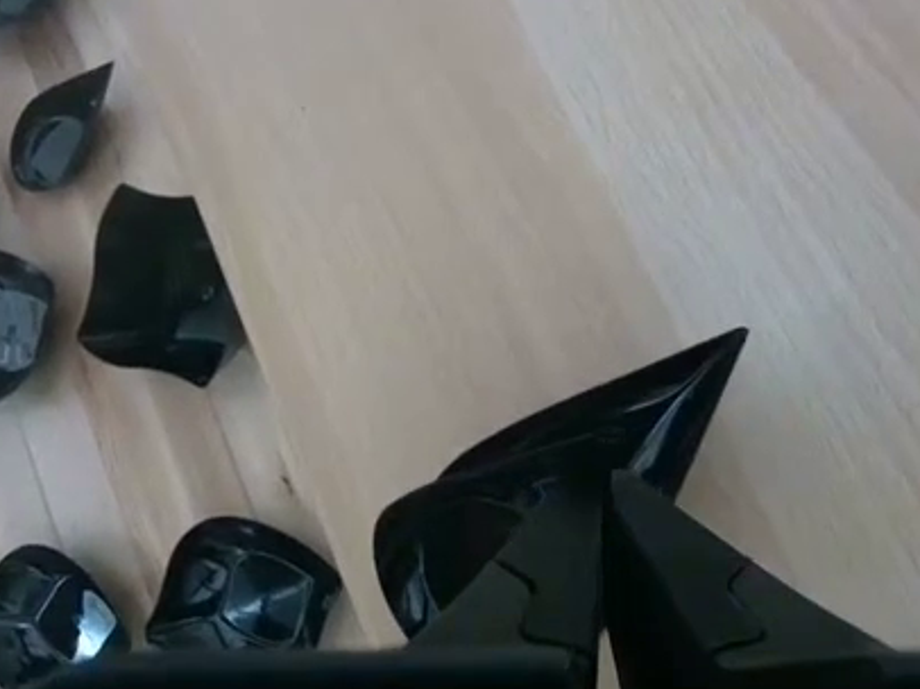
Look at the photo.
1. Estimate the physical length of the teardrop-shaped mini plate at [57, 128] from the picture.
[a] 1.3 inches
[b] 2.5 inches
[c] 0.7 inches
[b] 2.5 inches
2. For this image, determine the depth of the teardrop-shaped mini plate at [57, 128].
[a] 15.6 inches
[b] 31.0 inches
[a] 15.6 inches
